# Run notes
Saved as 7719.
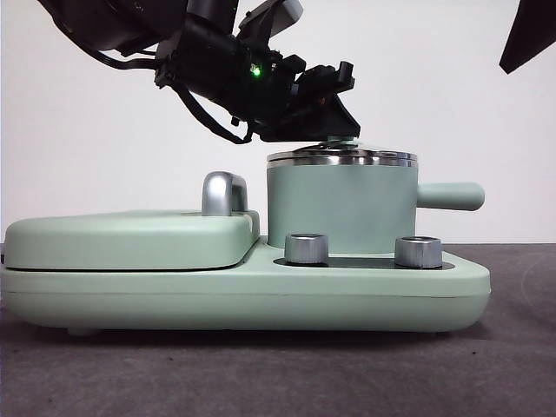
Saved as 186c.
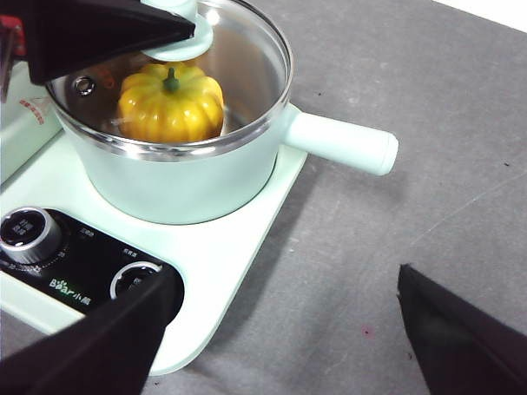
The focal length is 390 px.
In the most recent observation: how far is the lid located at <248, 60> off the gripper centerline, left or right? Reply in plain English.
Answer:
2.8 cm to the left.
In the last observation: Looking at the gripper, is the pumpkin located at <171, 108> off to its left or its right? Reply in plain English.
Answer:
Hmm, left.
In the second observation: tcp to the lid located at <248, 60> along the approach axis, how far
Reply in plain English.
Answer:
20.8 cm more.
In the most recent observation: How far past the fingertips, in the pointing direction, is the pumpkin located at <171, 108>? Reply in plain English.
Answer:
17.7 cm forward.
